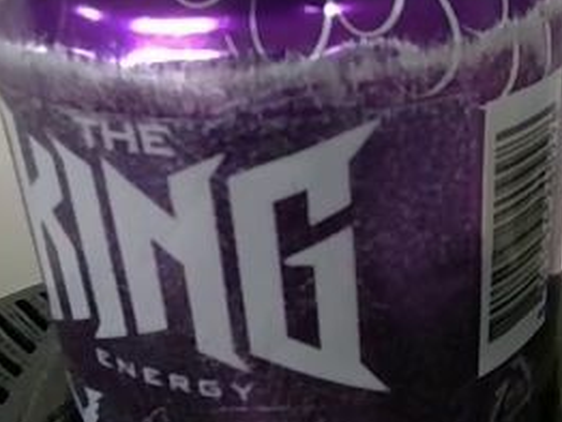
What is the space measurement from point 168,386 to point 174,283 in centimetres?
1.2

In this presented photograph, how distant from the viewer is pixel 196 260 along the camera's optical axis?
2.87 inches

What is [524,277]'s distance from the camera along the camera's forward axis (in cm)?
8.3

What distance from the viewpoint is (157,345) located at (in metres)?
0.08

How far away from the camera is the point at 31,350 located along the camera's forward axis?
0.11 meters

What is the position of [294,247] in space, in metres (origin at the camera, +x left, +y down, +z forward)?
(-0.001, 0.003, 0.071)

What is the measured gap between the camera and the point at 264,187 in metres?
0.07

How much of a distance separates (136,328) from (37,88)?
0.02 meters

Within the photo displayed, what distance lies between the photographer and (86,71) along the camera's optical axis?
2.71 inches

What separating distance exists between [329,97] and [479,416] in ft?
0.13

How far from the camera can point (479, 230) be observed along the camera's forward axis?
75mm

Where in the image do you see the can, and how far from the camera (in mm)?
[307, 213], 70 mm

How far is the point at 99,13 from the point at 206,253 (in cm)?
2.1

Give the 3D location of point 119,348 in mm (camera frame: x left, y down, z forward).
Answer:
(15, 13, 82)

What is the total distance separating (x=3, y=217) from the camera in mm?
576
